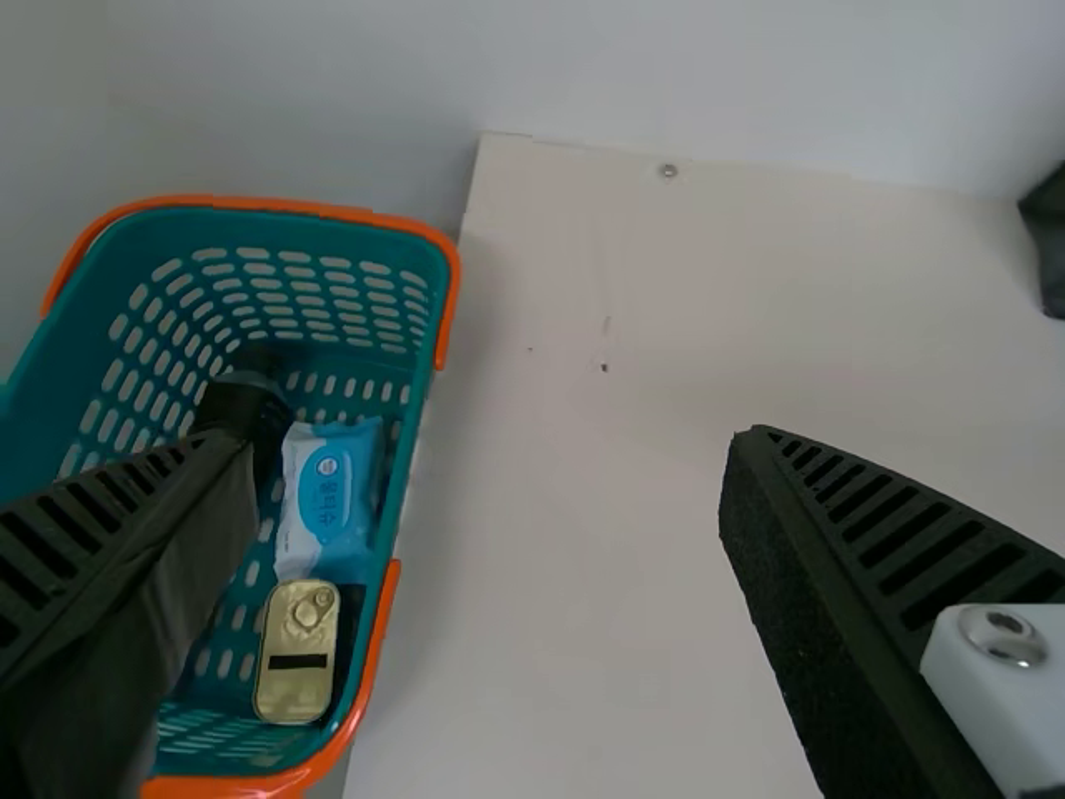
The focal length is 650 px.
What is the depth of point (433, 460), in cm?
45.6
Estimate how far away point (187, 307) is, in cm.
54.5
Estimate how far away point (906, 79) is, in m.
0.491
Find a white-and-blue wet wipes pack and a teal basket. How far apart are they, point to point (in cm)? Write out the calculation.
White-and-blue wet wipes pack: pixel (335, 461), depth ≈ 54.3 cm
Teal basket: pixel (178, 282), depth ≈ 53.0 cm
Gap in the image plane ≈ 19.5 cm
Depth gap = 54.3 − 53.0 = 1.3 cm
Distance = √(gap in the image plane² + depth gap²) = √(19.5² + 1.3²) = 19.5 cm
